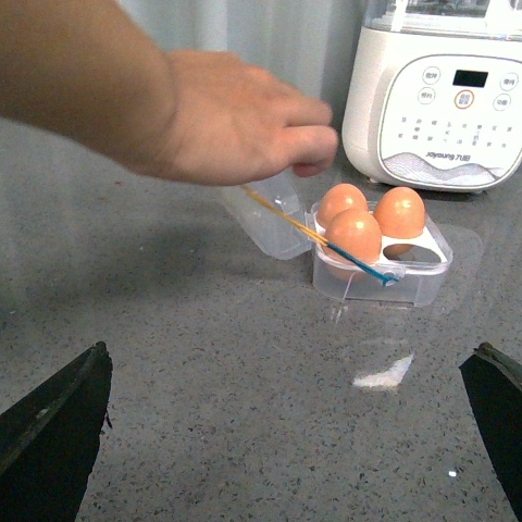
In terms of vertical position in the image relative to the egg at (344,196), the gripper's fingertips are further down.
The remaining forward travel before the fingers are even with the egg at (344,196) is 24.5 centimetres.
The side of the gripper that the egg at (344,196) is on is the right.
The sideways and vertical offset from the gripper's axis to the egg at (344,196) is 6.6 centimetres to the right and 5.2 centimetres down.
